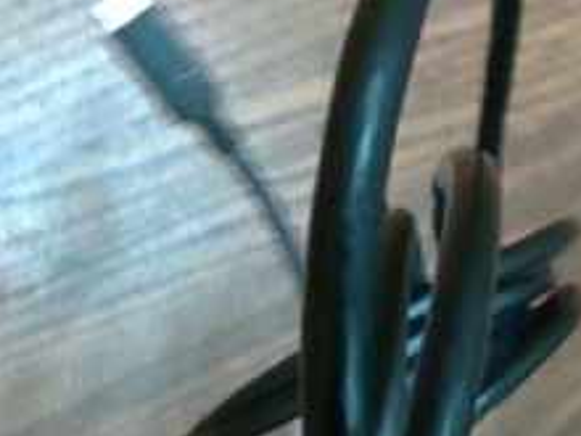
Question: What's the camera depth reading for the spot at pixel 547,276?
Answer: Around 344 millimetres.

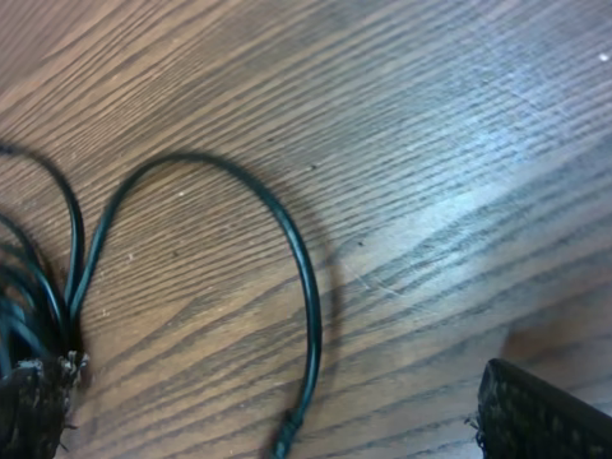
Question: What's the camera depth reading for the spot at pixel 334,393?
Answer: Around 154 millimetres.

